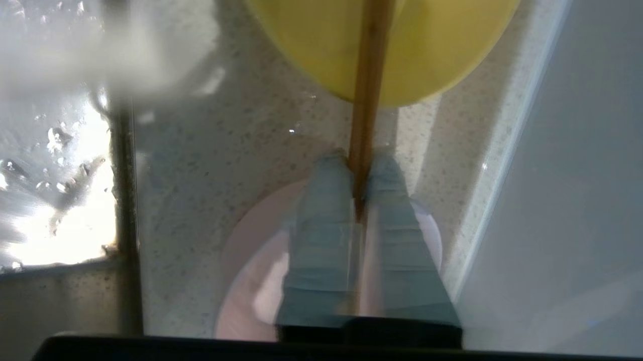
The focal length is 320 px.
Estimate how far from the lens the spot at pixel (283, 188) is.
about 0.16 meters
